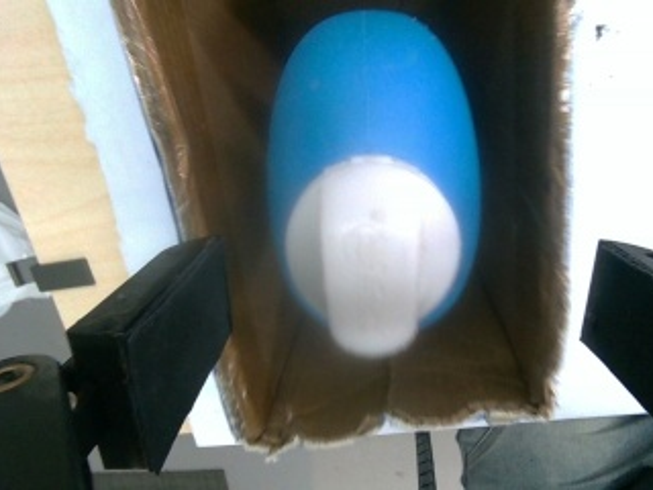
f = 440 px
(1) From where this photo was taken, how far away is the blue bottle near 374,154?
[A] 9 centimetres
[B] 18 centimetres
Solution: A
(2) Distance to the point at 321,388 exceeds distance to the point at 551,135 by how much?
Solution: 5 centimetres
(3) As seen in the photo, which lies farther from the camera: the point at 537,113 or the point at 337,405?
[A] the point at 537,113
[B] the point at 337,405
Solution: B
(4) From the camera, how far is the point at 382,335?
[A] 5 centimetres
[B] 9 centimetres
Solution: B
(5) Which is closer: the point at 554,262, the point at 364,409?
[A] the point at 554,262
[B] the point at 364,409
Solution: A
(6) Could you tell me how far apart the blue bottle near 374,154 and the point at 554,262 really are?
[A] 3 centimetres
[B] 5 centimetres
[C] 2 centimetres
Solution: B
